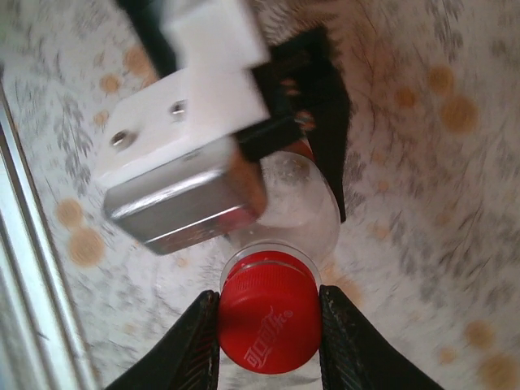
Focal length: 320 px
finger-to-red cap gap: 0.015 m
